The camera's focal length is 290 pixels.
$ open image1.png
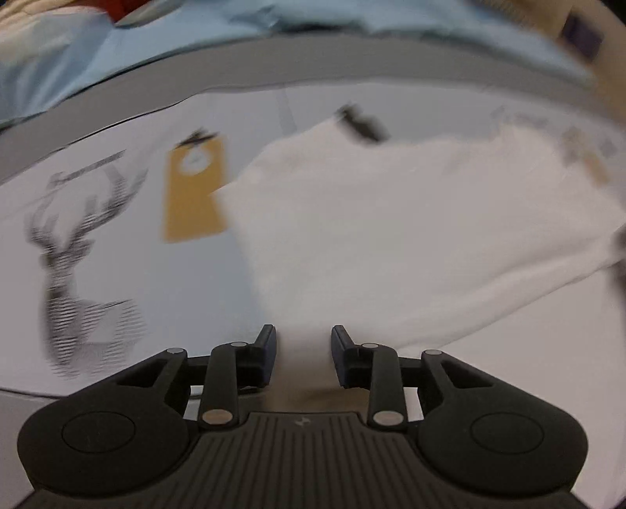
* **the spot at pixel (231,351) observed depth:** 98 millimetres
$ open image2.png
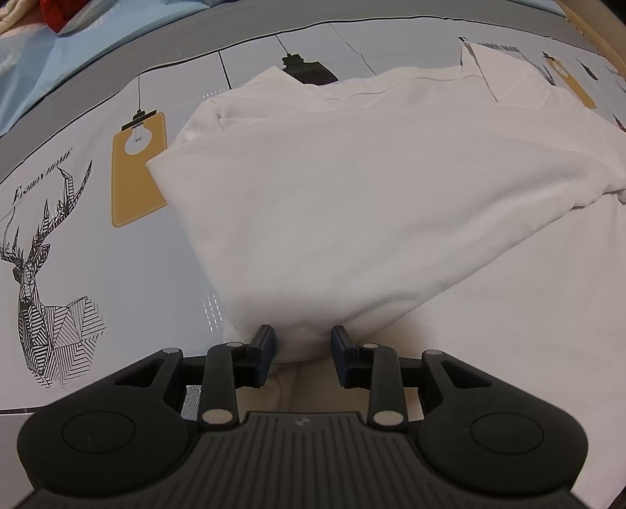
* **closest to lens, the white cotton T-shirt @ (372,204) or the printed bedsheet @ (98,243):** the white cotton T-shirt
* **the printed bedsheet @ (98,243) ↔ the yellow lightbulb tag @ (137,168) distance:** 72 millimetres
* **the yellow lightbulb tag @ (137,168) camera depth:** 213 millimetres
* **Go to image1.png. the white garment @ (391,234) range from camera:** 234 millimetres
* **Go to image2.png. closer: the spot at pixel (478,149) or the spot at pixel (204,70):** the spot at pixel (478,149)
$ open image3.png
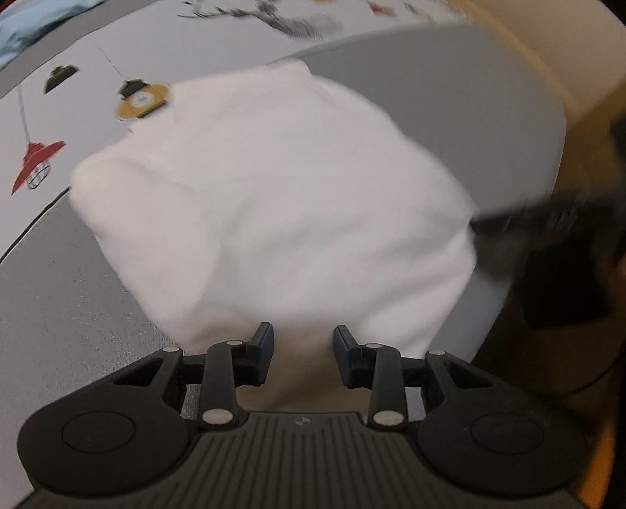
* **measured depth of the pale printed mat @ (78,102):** 218 millimetres
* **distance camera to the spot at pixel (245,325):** 148 millimetres
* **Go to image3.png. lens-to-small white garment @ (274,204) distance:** 168 millimetres
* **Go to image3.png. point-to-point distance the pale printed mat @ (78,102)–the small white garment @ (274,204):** 287 millimetres
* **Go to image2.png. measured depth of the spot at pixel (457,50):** 251 millimetres
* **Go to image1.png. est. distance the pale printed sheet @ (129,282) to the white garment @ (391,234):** 224 millimetres
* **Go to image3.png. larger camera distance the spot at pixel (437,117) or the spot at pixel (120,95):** the spot at pixel (437,117)
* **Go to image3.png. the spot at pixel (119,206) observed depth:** 159 millimetres
